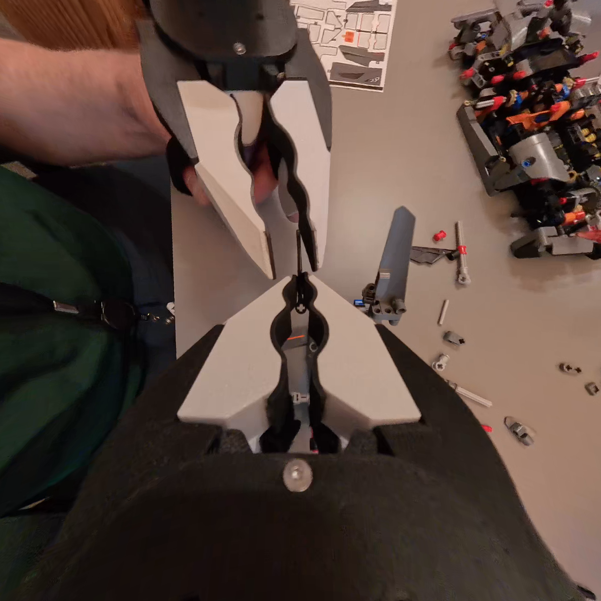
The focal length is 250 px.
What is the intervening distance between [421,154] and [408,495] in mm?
303

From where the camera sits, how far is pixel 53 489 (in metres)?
0.26

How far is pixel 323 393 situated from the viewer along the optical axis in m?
0.07

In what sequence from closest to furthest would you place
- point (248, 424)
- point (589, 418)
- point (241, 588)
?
point (241, 588) < point (248, 424) < point (589, 418)

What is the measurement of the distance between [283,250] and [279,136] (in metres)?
0.12

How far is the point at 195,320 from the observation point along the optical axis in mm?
234

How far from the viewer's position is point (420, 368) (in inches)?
3.05

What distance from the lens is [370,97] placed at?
0.901 feet

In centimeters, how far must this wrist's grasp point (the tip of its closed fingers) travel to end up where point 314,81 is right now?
10.8

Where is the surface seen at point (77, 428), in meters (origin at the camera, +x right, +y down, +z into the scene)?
(-0.198, 0.114, 0.224)

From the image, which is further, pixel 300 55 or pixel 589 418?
pixel 589 418

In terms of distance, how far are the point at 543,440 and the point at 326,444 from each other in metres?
0.18

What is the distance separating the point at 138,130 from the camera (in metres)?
0.21

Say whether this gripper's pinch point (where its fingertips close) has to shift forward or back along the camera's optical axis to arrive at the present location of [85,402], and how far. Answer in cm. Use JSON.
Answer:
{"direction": "forward", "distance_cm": 7.0}

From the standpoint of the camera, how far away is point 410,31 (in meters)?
0.29

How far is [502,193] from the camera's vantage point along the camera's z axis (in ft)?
0.82

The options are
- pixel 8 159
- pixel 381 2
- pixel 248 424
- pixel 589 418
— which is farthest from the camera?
pixel 381 2

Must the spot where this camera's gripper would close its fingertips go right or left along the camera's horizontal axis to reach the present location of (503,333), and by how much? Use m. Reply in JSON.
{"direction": "right", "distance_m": 0.180}

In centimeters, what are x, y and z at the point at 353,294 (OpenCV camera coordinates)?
(5.0, -0.5, 23.5)

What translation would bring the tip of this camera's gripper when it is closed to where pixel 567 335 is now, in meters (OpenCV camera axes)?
(0.235, 0.045, 0.070)

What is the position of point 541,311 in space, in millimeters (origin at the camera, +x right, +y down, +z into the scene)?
(216, 10, 227)

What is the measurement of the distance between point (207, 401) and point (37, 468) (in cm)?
25.9

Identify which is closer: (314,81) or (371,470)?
(371,470)

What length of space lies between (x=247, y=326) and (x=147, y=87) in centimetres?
12.0

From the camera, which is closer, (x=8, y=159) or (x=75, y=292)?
(x=75, y=292)

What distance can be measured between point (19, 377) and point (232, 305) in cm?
15.6

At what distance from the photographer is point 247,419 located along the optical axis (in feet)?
0.21
